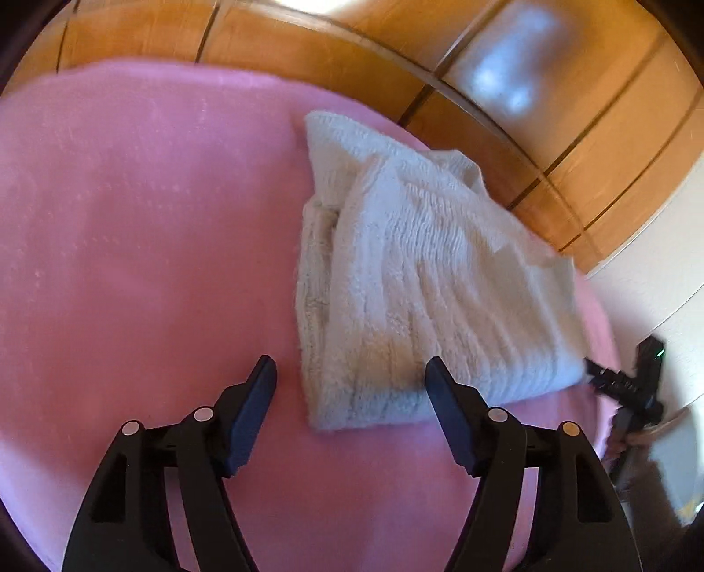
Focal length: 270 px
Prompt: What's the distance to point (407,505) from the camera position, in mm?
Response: ~107 millimetres

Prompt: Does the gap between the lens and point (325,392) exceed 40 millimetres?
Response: Yes

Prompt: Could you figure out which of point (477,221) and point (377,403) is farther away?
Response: Point (477,221)

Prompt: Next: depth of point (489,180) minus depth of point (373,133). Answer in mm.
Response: ~301 millimetres

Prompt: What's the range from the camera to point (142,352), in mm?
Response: ~86 millimetres

